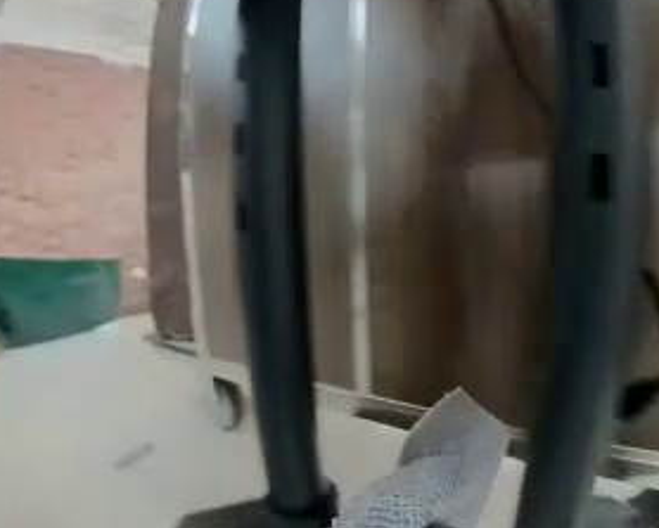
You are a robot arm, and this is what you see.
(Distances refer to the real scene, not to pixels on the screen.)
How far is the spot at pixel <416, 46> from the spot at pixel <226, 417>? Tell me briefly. Approximately 69.0 centimetres.
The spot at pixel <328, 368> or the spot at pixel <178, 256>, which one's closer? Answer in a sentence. The spot at pixel <328, 368> is nearer the lens.
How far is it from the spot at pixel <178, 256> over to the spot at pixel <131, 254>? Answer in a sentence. That's roughly 334.4 centimetres.
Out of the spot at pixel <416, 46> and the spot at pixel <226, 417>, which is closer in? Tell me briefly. The spot at pixel <416, 46>, by the look of it.
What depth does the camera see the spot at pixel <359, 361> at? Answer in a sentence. I'd say 38.1 centimetres.
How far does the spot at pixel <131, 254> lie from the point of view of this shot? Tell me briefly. Approximately 363.1 centimetres.
